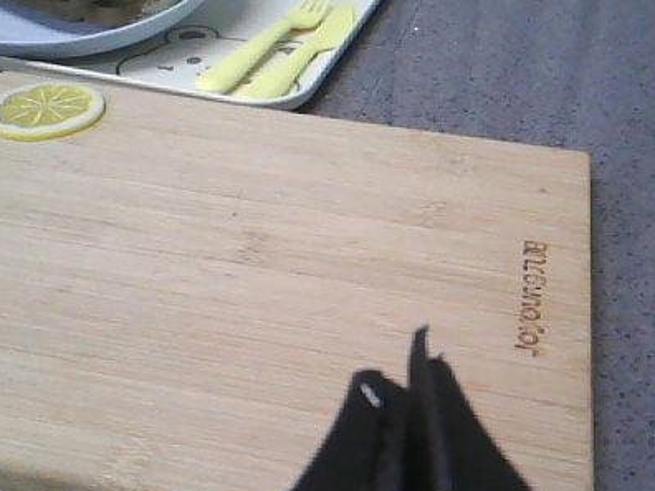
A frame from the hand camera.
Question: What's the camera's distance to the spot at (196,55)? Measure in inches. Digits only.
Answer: 20.9

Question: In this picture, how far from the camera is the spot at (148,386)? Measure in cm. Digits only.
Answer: 29.1

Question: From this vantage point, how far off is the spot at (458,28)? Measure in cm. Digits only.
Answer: 58.1

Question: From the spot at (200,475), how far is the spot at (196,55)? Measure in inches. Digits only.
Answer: 13.1

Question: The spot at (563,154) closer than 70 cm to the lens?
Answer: yes

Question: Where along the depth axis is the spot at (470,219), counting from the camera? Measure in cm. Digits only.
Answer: 36.7

